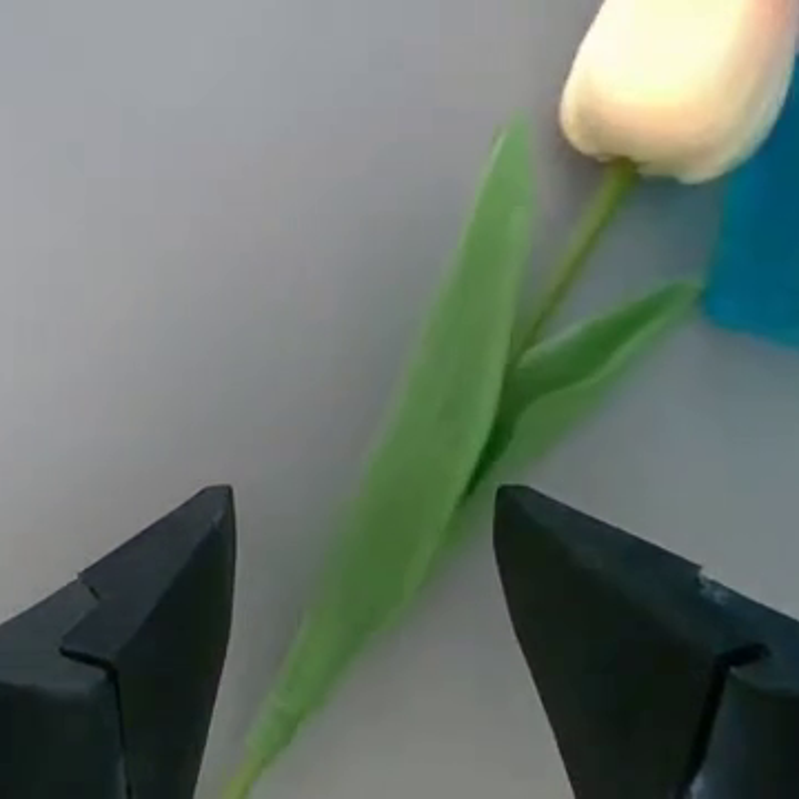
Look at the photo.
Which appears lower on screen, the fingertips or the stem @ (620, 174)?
the fingertips
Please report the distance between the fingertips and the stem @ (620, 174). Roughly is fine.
7 cm
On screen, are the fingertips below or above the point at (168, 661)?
above
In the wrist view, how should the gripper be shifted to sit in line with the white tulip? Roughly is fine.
4 cm to the right, 6 cm up
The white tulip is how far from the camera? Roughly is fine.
10 cm
